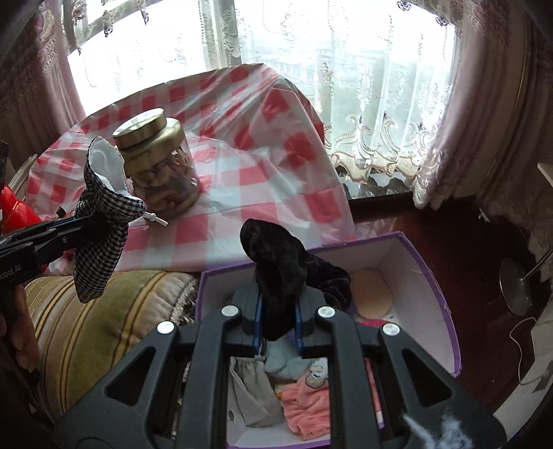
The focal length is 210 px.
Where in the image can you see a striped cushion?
(93, 321)

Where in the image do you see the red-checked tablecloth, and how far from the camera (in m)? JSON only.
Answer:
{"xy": [249, 173], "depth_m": 0.408}

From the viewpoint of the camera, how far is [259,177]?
0.396 meters

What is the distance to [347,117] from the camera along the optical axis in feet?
2.801

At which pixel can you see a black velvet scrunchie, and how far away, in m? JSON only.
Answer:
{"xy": [277, 273], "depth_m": 0.099}

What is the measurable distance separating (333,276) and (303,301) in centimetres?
4.3

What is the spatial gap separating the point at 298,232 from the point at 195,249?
0.155 meters

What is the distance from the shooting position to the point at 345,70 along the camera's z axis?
0.658m

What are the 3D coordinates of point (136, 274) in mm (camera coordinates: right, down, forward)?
(-193, 80, 232)

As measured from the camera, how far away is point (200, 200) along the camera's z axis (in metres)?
0.367

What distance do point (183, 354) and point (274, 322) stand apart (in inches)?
1.72

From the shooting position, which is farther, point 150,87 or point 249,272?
point 150,87

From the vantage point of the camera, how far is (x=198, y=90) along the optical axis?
1.893ft

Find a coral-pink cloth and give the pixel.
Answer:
(308, 404)

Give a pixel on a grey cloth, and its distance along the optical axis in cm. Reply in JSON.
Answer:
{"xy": [252, 394], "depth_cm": 21.5}

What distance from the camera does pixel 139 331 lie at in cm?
15.3

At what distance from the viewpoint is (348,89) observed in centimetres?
73.4

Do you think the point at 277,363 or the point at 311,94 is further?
the point at 311,94

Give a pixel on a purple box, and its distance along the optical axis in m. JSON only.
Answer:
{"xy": [446, 311], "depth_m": 0.199}

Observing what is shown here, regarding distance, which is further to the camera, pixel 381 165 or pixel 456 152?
pixel 381 165

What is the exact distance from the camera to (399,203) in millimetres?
1144

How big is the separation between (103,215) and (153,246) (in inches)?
8.65

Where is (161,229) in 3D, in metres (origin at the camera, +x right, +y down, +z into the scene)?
(-0.203, 0.024, 0.327)
